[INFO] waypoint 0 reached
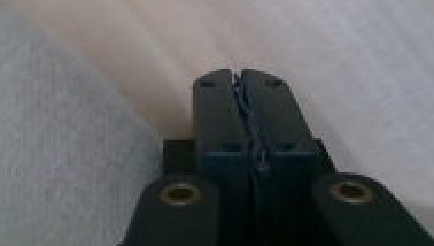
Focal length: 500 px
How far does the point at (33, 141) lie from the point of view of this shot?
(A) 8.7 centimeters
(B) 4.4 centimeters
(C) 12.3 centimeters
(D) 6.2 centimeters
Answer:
(A)
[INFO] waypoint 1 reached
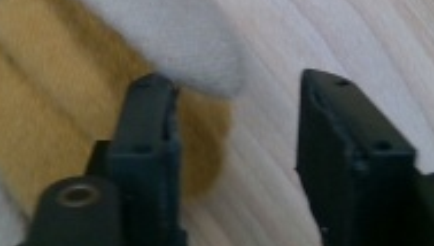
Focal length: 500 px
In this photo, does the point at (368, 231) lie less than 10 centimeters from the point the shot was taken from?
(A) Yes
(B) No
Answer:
(A)
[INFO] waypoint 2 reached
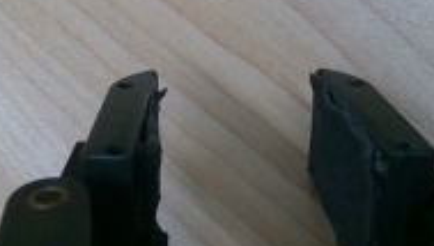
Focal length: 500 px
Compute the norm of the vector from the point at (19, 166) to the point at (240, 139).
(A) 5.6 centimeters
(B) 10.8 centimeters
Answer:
(A)
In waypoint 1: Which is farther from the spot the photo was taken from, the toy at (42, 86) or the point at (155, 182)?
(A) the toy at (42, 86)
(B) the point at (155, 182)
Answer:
(A)
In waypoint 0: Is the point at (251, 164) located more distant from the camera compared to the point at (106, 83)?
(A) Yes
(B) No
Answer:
(B)
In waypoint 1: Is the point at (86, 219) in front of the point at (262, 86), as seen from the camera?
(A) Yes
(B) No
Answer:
(A)
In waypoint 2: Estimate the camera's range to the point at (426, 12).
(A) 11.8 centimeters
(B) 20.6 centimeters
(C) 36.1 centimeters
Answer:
(A)
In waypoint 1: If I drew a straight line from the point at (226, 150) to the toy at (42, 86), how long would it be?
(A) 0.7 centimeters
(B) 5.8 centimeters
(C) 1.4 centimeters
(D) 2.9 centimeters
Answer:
(B)
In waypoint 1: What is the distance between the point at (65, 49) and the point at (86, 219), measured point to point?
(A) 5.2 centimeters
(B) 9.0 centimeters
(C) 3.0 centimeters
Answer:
(A)
